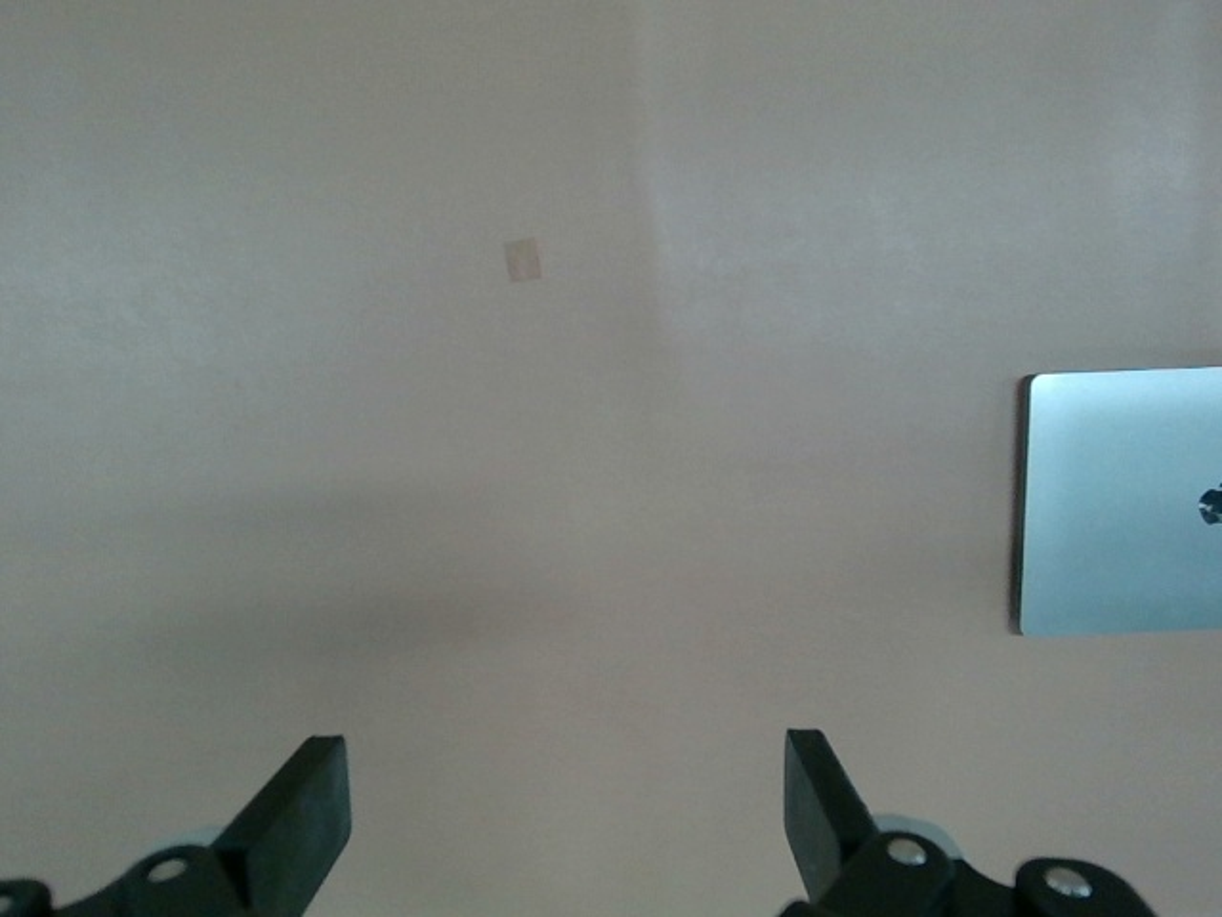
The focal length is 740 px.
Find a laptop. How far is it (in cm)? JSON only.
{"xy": [1117, 549], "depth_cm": 58.0}
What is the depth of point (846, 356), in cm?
55.9
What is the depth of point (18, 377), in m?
0.55
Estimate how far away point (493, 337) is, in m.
0.55
